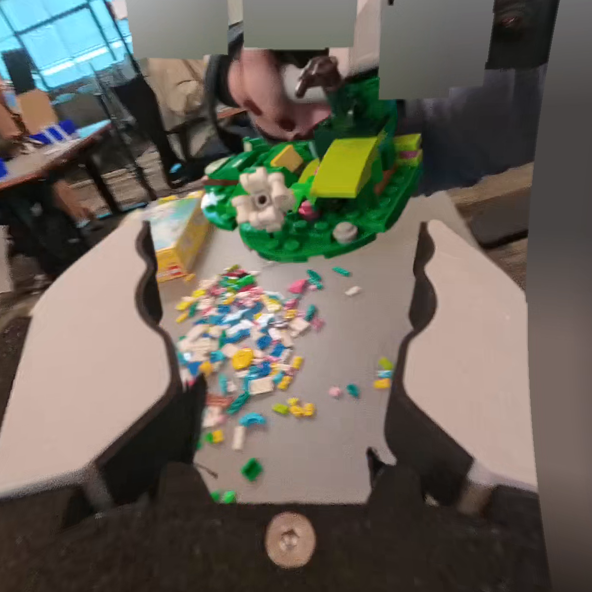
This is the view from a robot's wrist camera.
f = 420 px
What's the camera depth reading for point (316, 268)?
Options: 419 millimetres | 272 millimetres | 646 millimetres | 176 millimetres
646 millimetres

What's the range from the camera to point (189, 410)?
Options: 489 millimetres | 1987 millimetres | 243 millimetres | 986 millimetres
489 millimetres

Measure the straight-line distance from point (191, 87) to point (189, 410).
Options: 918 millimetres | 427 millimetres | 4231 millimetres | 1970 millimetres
1970 millimetres

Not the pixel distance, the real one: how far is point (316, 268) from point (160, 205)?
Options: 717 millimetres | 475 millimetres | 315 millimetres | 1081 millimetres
475 millimetres

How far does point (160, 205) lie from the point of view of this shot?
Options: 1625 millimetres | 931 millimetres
931 millimetres

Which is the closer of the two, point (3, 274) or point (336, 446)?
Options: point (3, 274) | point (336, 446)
point (336, 446)

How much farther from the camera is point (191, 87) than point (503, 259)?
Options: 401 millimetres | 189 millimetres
401 millimetres

